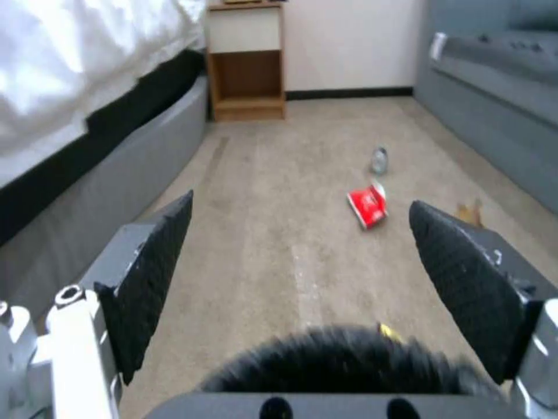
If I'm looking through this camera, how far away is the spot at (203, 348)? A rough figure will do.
0.6 meters
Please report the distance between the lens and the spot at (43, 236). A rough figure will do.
0.6 meters
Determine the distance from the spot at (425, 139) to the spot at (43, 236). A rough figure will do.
1.4 meters
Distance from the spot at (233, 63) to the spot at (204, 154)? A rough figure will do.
0.7 meters
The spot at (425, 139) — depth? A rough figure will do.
1.3 meters
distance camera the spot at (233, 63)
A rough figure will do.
1.8 meters
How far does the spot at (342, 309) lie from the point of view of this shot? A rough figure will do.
0.6 meters
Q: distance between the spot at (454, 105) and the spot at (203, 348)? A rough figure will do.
1.3 meters
